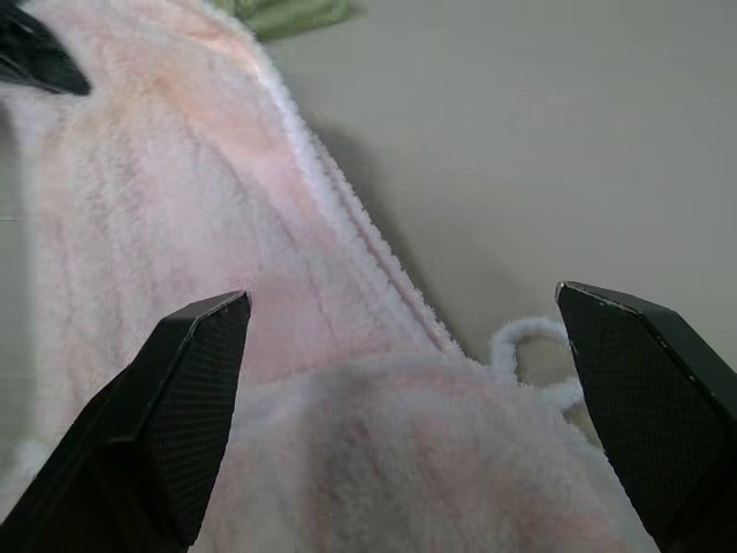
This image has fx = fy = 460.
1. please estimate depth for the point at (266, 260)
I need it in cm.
15.7 centimetres
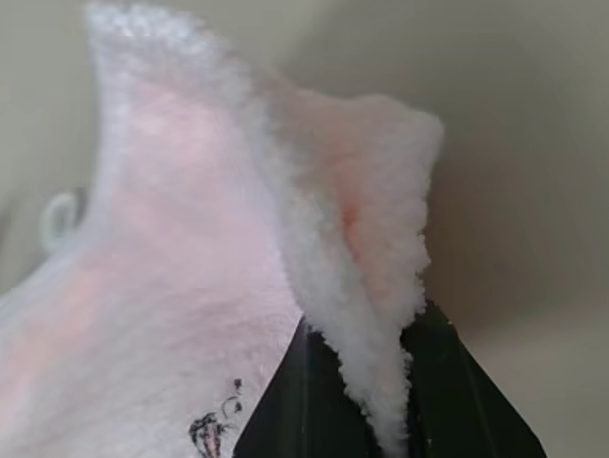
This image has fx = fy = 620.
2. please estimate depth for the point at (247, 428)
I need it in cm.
6.4 centimetres
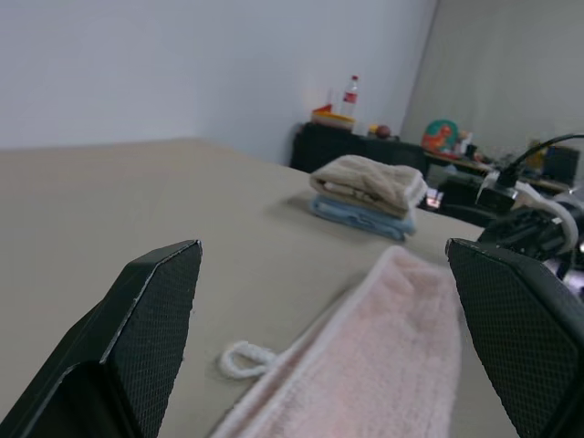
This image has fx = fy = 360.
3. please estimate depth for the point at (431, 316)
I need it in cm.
34.4 centimetres
